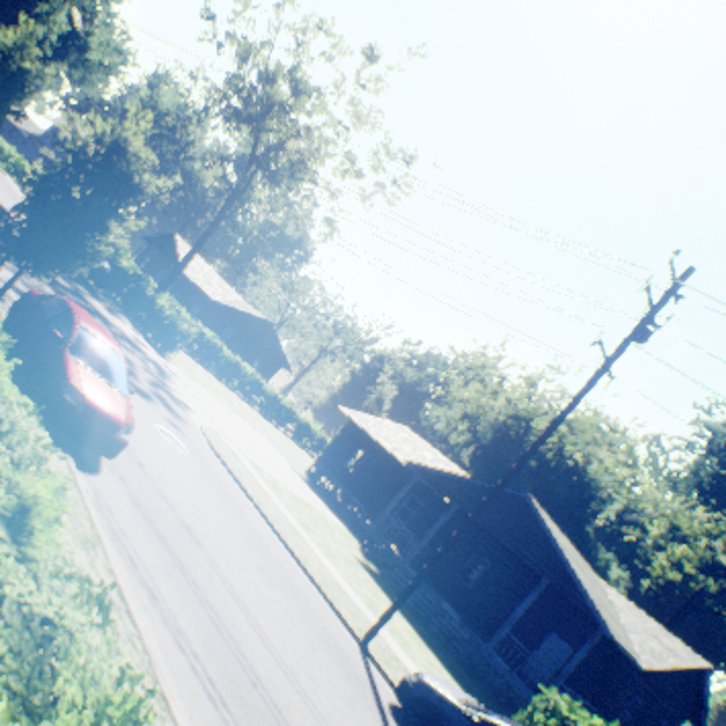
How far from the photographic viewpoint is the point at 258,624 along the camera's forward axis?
11.3 metres

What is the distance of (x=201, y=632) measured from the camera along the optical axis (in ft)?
29.9

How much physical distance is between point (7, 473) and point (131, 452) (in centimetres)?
1002

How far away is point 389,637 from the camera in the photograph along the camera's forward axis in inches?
742

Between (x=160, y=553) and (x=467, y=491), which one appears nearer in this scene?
(x=160, y=553)

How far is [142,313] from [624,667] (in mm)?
29834

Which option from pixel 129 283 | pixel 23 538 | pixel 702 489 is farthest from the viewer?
pixel 702 489

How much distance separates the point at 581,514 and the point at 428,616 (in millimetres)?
37952

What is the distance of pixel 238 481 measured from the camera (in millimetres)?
20527

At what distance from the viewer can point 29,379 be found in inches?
433

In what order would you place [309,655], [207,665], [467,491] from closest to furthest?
1. [207,665]
2. [309,655]
3. [467,491]

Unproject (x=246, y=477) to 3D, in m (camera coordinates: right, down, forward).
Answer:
(-4.09, 3.83, 22.01)

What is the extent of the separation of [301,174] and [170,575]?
33.3 m

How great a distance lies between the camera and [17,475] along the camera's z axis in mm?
4080

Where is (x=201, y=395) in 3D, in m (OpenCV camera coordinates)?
(-8.39, 1.62, 32.48)

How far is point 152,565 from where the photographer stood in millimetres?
9627

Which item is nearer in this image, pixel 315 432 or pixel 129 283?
pixel 129 283

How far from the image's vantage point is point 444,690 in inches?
534

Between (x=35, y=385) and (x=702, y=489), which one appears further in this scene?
(x=702, y=489)

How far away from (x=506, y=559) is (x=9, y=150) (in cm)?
6176

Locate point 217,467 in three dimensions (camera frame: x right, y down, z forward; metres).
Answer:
(-4.66, 3.22, 20.17)

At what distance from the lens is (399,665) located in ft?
55.3

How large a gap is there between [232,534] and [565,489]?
175ft
